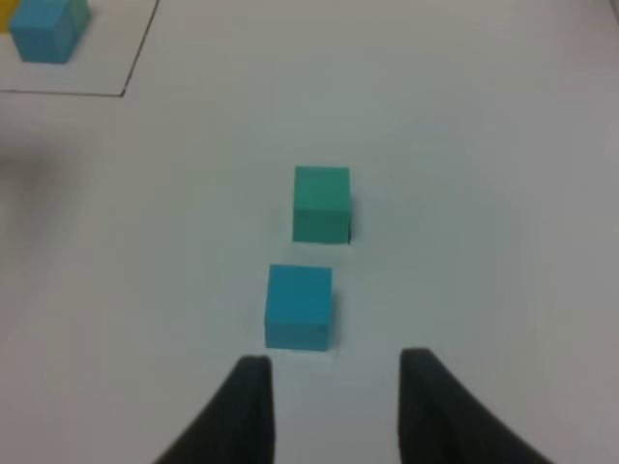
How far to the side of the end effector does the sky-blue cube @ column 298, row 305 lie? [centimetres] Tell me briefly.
Looks like 0.4 cm to the left.

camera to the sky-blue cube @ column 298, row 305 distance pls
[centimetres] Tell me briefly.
Approximately 36.5 cm.

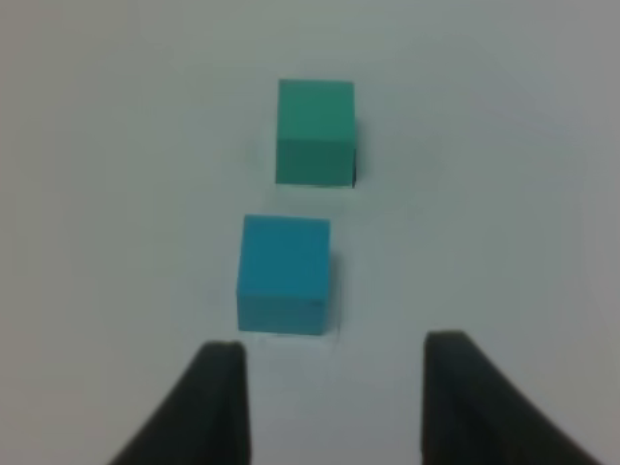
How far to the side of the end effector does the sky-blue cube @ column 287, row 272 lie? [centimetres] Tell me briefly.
Looks like 0.2 cm to the left.

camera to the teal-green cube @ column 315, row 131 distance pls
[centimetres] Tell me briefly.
Approximately 41.4 cm.

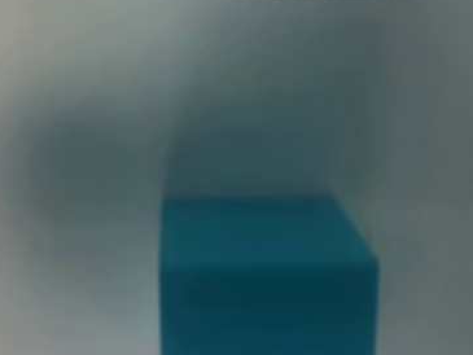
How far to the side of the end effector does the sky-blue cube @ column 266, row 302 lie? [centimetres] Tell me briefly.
Looks like 0.6 cm to the right.

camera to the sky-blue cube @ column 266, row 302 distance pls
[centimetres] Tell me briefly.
Approximately 14.0 cm.

